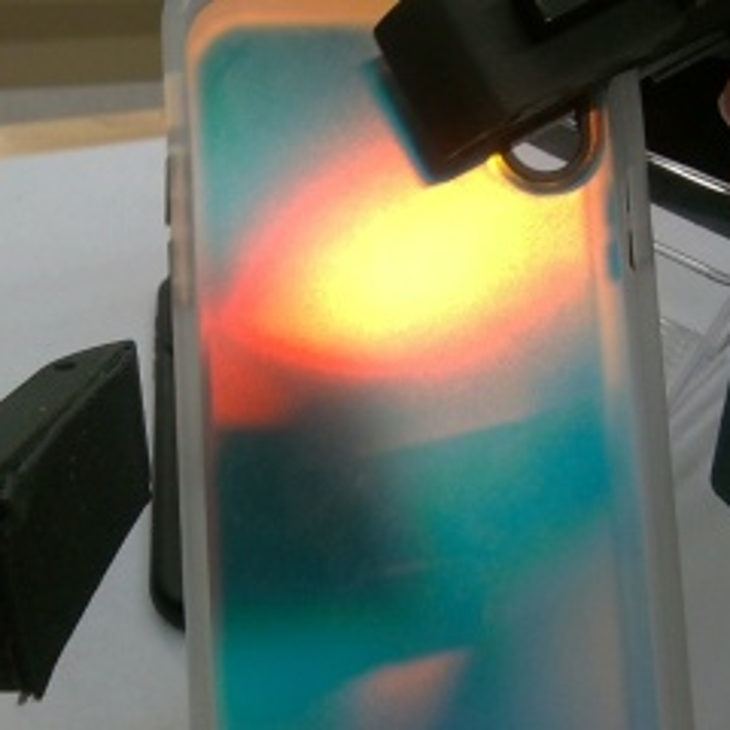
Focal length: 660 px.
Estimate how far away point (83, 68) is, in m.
1.526
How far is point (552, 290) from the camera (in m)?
0.100
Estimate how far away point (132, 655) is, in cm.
16.9
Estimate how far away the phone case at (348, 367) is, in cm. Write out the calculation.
Physical size ≈ 7.3 cm
Edge pixels: (178, 375), (658, 354)
Size in the image = √((658 − 178)² + (375 − 354)²) = 480 px
Distance from the camera = focal length × physical size ÷ size in the image = 660 × 7.3 ÷ 480 = 10.0 cm
